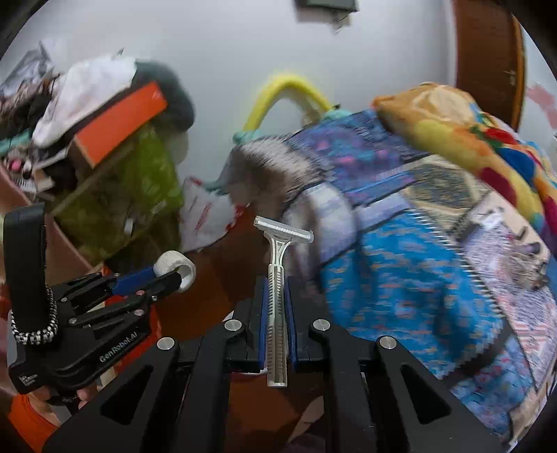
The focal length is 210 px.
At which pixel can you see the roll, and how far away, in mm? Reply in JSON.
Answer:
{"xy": [176, 268], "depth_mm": 193}

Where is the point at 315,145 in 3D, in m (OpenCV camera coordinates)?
(0.090, -0.176, 0.410)

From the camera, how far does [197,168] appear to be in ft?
3.42

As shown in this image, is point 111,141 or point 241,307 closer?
point 241,307

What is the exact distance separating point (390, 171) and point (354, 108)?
3.950 feet

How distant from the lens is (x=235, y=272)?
844mm

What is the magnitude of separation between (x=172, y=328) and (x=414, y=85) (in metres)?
2.49

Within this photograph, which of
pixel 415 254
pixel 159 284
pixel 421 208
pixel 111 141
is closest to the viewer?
pixel 159 284

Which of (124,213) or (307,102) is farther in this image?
(307,102)

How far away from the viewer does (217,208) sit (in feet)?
2.95

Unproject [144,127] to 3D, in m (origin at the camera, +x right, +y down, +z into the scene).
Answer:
(-0.344, -0.280, 0.456)

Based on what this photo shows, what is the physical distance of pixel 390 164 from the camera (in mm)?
368

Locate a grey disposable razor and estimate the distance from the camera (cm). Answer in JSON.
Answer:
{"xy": [279, 265], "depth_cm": 13.4}

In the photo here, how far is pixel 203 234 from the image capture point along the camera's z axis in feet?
3.02

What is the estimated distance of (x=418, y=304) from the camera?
228 mm

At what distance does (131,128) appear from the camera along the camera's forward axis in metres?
0.40

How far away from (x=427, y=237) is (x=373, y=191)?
12.8 centimetres

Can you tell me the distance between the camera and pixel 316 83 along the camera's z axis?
102.5cm

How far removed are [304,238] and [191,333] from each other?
2.406 feet

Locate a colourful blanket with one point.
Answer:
(470, 132)
